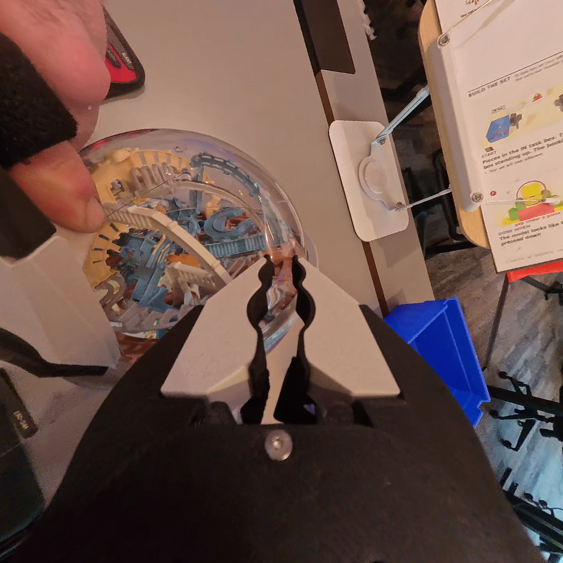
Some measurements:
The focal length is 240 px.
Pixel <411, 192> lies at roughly 68 inches from the camera.
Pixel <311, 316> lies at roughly 4 inches from the camera.
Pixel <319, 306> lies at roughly 4 inches from the camera.
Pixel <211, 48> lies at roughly 13 inches from the camera.
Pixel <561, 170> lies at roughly 11 inches from the camera.
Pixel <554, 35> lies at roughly 11 inches from the camera.
